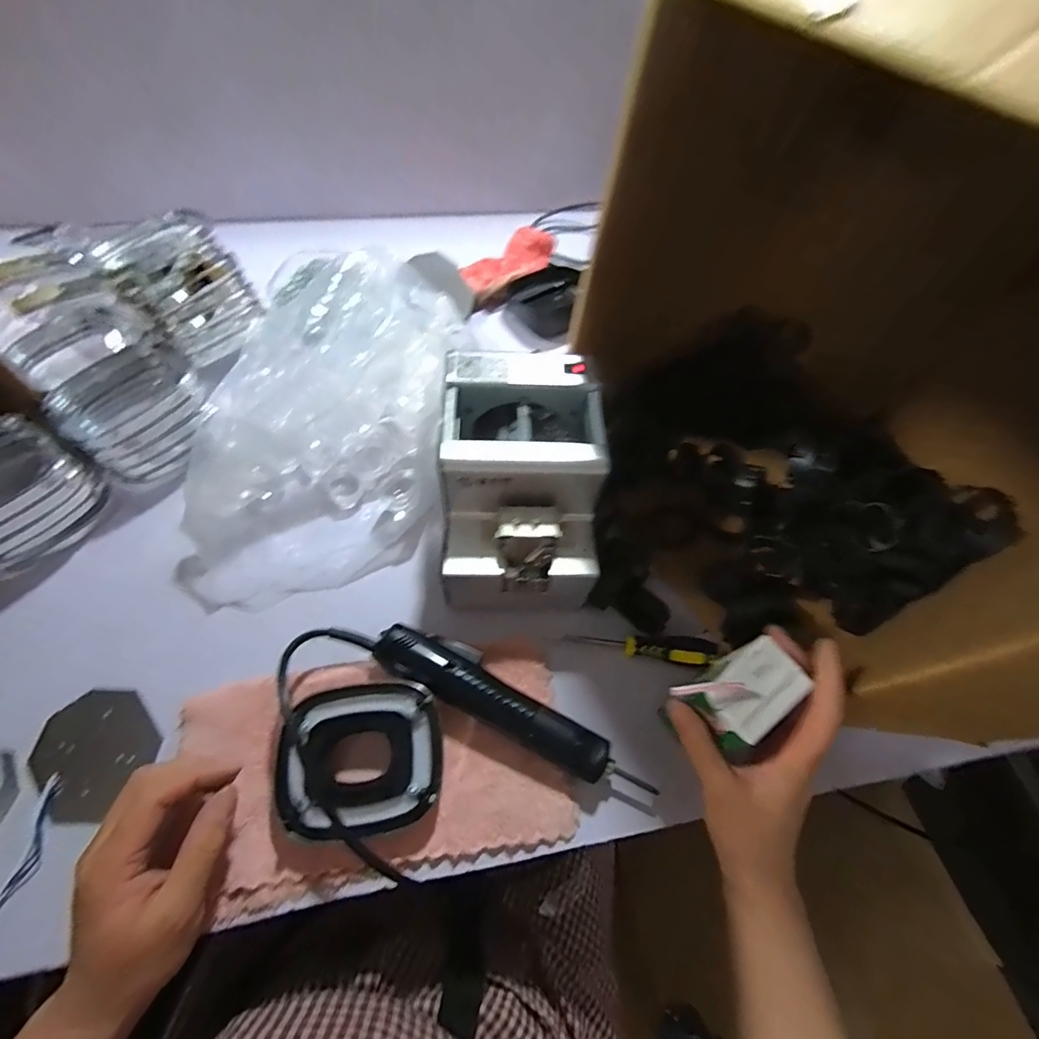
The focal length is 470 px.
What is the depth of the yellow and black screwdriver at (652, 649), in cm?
41.6
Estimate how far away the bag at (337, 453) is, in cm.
47.7
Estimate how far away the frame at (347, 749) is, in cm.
34.9
